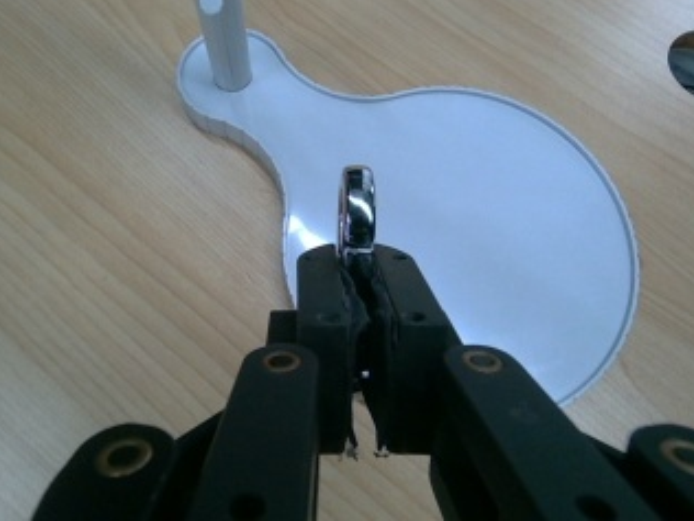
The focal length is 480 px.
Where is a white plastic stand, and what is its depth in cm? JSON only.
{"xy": [501, 207], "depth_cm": 23.3}
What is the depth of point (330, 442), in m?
0.079
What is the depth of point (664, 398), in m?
0.221
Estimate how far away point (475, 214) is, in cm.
23.2
